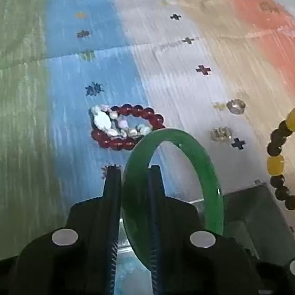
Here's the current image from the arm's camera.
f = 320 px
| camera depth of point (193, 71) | 40 cm |
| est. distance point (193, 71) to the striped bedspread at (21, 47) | 24 cm |
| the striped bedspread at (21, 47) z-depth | 41 cm |
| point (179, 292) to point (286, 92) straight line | 39 cm |
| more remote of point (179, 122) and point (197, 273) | point (179, 122) |
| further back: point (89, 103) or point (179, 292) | point (89, 103) |
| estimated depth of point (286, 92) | 40 cm |
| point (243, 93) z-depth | 39 cm |
